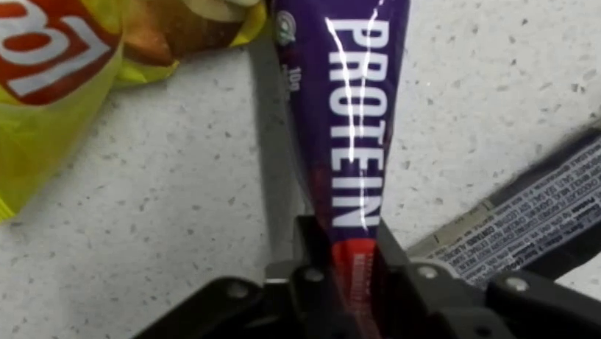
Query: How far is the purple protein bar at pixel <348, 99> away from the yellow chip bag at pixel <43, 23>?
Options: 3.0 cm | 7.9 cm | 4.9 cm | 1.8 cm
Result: 7.9 cm
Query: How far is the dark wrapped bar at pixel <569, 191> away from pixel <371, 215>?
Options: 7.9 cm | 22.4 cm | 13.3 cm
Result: 7.9 cm
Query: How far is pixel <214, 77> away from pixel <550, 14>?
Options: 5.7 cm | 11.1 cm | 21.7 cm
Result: 11.1 cm
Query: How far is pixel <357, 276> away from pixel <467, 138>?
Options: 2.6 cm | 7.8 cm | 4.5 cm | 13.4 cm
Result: 7.8 cm
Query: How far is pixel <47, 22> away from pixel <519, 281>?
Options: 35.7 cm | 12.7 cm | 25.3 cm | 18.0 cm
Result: 12.7 cm
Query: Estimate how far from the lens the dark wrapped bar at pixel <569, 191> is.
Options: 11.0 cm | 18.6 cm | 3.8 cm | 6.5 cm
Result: 18.6 cm
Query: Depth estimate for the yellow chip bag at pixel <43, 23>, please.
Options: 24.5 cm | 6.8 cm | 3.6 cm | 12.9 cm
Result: 12.9 cm
